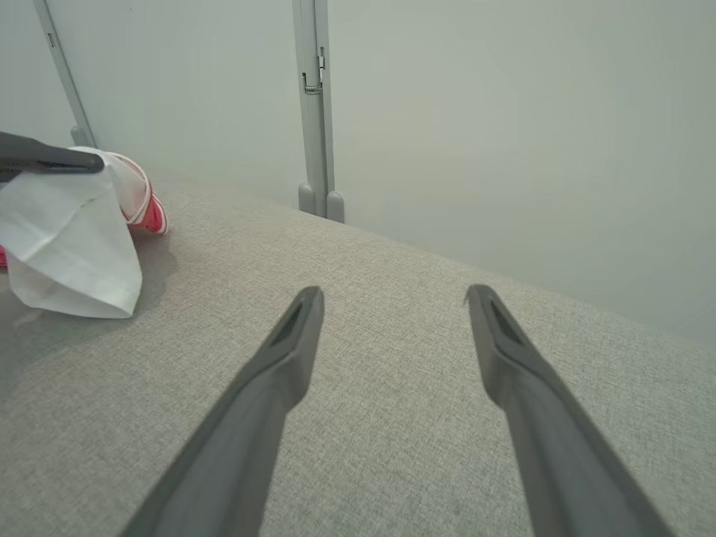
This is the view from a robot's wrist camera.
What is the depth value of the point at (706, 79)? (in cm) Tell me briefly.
The point at (706, 79) sits 35.2 centimeters from the camera.

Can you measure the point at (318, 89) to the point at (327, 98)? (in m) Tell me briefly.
distance from the point at (318, 89) to the point at (327, 98) is roughly 0.020 meters

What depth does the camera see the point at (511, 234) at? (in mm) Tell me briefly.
In this image, the depth of the point at (511, 234) is roughly 560 millimeters.

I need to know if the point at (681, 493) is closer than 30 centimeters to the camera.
yes

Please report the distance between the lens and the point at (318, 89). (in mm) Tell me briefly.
The depth of the point at (318, 89) is 641 millimeters.

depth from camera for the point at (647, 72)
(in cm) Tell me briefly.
The point at (647, 72) has a depth from the camera of 38.0 centimeters.

